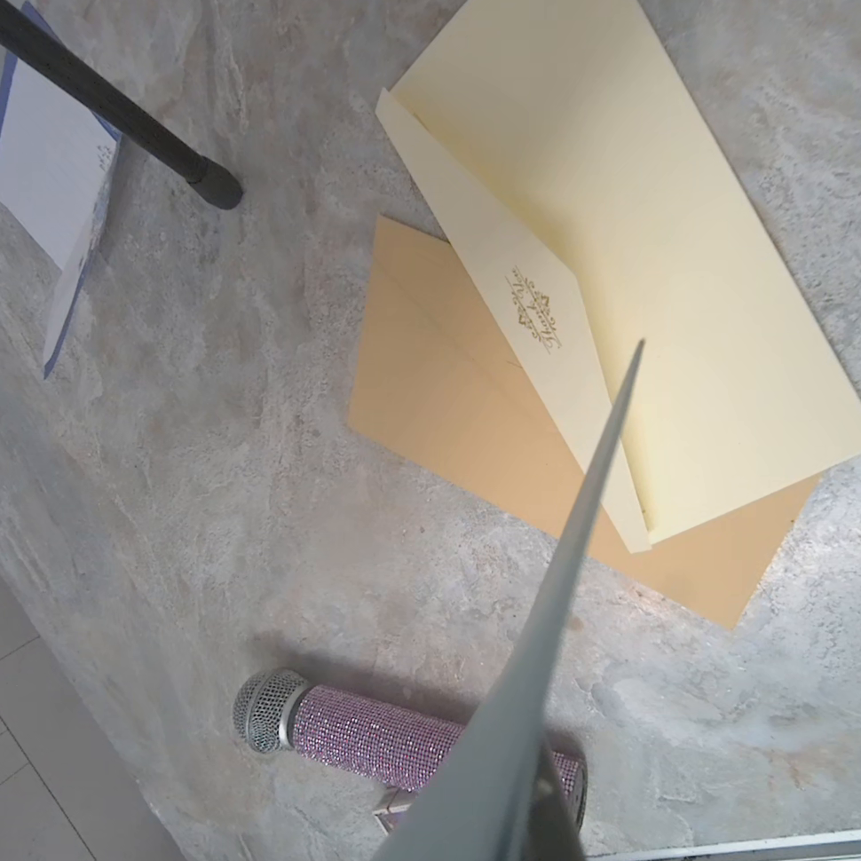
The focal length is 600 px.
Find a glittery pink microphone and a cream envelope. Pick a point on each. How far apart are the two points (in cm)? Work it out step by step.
Glittery pink microphone: pixel (360, 735), depth ≈ 36.5 cm
Cream envelope: pixel (556, 144), depth ≈ 24.3 cm
Gap in the image plane ≈ 30.5 cm
Depth gap = 36.5 − 24.3 = 12.2 cm
Distance = √(gap in the image plane² + depth gap²) = √(30.5² + 12.2²) = 32.8 cm
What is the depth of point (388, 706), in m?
0.377
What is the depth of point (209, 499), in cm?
41.7
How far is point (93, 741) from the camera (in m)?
0.637
